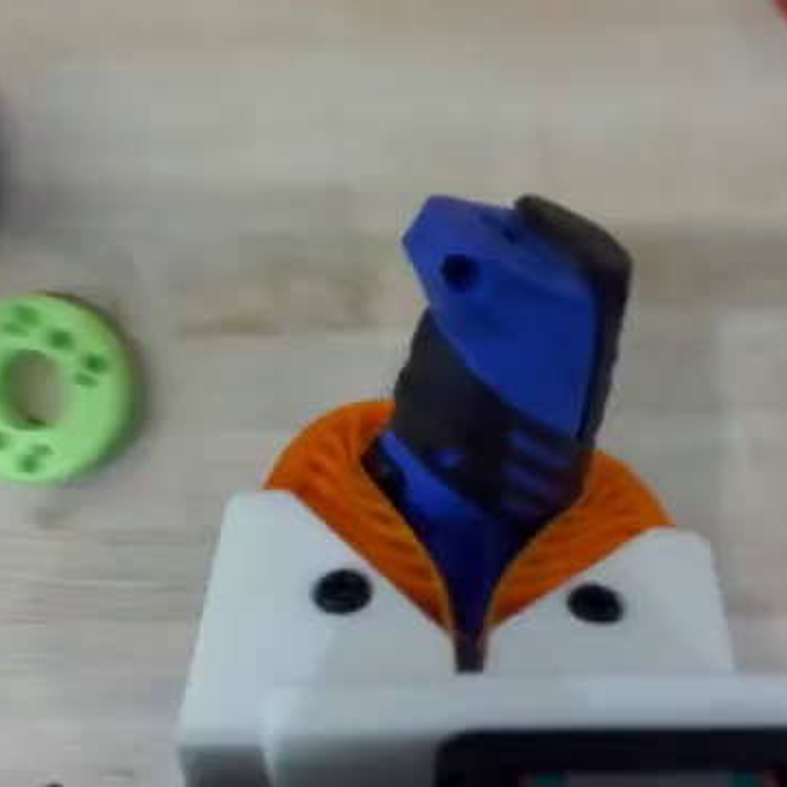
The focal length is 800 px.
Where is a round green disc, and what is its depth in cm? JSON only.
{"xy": [40, 451], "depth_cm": 37.7}
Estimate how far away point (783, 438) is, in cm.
37.3
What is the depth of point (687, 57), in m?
0.37
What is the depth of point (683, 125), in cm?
36.9
